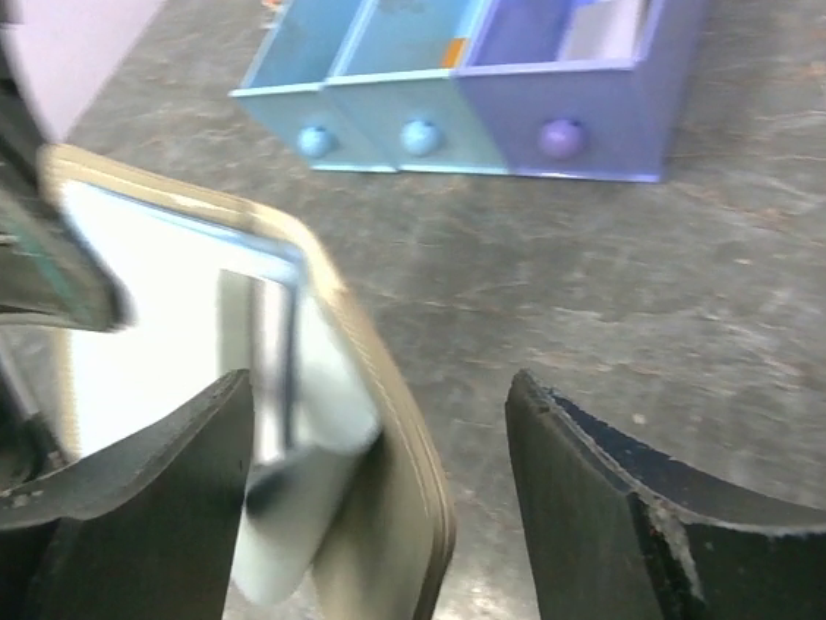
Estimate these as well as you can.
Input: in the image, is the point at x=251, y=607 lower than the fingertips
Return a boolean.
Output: True
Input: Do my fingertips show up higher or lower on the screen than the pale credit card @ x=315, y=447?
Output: Higher
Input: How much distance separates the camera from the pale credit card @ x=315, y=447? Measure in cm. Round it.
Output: 15 cm
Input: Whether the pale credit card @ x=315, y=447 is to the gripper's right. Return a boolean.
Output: False
